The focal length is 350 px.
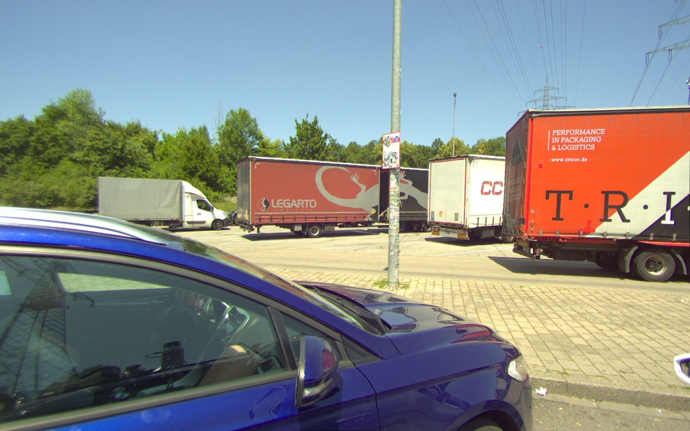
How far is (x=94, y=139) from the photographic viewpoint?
35780 mm

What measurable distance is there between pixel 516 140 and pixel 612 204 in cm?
269

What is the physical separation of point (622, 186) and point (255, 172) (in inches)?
564

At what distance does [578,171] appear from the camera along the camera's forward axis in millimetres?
8718

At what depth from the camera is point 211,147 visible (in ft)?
145

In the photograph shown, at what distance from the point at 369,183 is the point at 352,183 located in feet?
3.83

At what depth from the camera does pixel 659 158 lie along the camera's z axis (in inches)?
329

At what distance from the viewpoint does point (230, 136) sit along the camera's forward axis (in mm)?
40160

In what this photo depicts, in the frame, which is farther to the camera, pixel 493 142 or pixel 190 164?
pixel 190 164

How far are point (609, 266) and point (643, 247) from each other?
39.1 inches

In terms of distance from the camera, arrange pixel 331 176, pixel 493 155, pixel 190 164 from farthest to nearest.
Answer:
pixel 190 164 > pixel 331 176 > pixel 493 155

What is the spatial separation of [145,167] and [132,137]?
156 inches

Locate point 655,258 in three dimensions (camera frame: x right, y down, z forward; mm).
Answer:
(7577, 948, 8709)

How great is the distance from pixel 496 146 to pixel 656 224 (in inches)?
163

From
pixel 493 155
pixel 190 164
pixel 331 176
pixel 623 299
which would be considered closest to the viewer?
pixel 623 299

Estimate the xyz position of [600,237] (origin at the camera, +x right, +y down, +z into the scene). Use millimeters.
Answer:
(6742, 512, 9441)

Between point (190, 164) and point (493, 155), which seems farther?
point (190, 164)

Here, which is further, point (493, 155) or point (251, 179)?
point (251, 179)

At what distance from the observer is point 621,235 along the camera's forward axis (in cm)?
856

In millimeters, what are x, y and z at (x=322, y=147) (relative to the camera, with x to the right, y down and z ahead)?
(-3256, -8718, 45106)

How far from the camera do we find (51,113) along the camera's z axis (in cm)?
4352

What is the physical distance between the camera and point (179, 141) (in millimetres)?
41800

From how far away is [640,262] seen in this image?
8613mm
